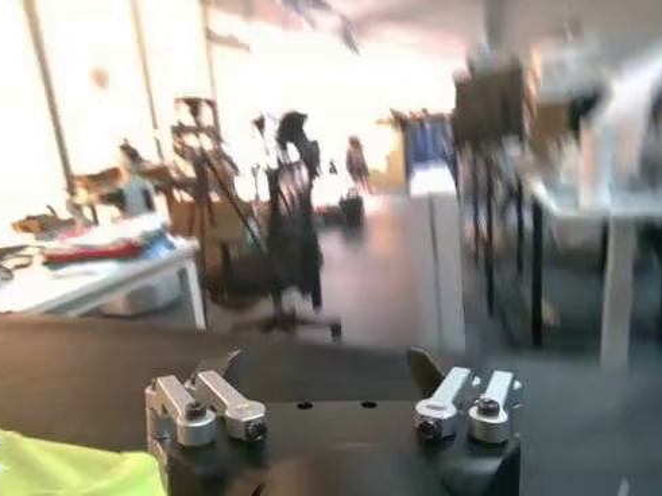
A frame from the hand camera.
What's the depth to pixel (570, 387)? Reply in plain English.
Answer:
From the lens, pixel (570, 387) is about 0.42 metres away.
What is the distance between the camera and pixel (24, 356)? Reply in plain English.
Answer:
Along the camera's viewing axis, pixel (24, 356) is 0.59 metres out.
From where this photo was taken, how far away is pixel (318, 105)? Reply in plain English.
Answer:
As far as I can tell, pixel (318, 105) is 6.85 metres from the camera.
